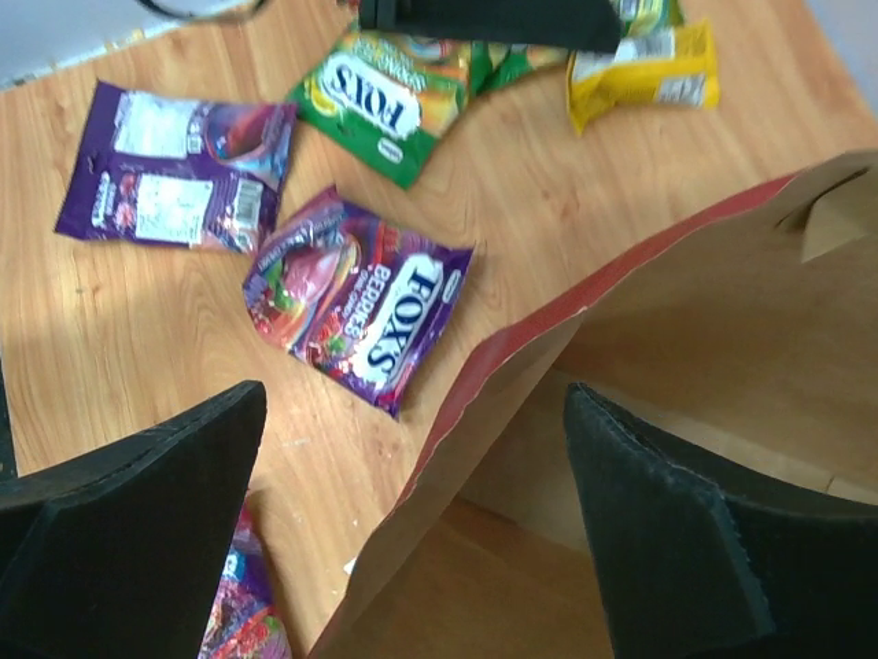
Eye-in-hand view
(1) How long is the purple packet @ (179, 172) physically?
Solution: 168 mm
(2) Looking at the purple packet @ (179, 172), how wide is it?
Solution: 118 mm
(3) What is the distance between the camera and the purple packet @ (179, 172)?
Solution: 419 mm
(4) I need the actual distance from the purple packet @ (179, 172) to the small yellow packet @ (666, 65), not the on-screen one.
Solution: 379 mm
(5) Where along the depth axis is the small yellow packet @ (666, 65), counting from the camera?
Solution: 387 mm
